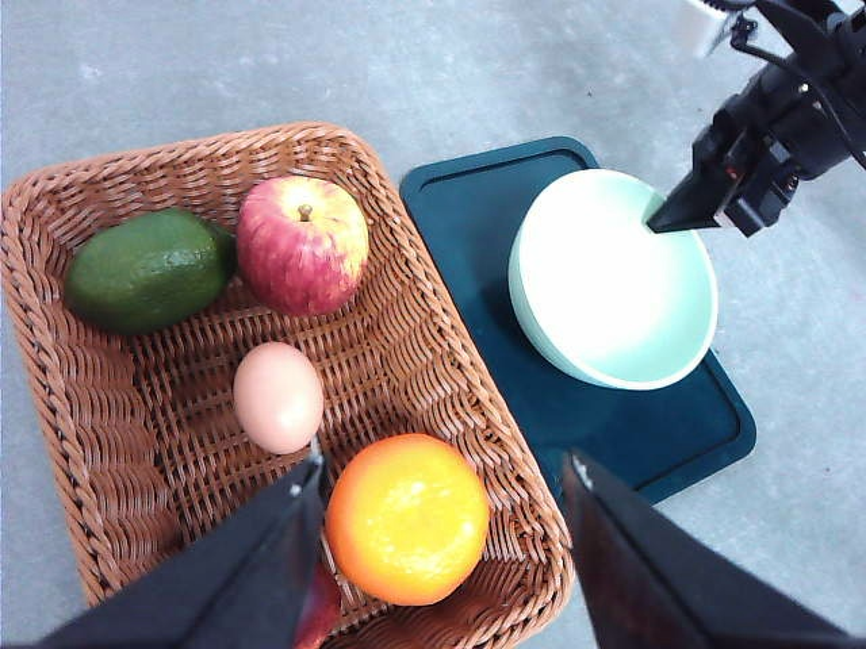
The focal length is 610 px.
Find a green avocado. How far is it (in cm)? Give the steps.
Position in the image: (157, 267)
Edges: (128, 221), (172, 323)
Size in pixels = √((172 − 128)² + (323 − 221)²) = 111 px
Real size ≈ 5.5 cm
Depth = focal length × real size ÷ size in pixels = 610 × 5.5 ÷ 111 = 30.2 cm
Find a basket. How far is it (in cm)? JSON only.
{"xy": [154, 460], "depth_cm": 31.6}
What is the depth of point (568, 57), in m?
0.544
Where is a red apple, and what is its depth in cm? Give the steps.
Position in the image: (302, 226)
Edges: (302, 176), (302, 314)
Size in pixels = 314 − 176 = 138 px
Real size ≈ 7.5 cm
Depth = focal length × real size ÷ size in pixels = 610 × 7.5 ÷ 138 = 33.2 cm
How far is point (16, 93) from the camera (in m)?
0.394
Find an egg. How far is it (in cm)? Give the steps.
Position in the image: (278, 384)
Edges: (278, 342), (278, 453)
Size in pixels = 453 − 342 = 111 px
Real size ≈ 5.7 cm
Depth = focal length × real size ÷ size in pixels = 610 × 5.7 ÷ 111 = 31.3 cm
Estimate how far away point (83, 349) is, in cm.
29.9
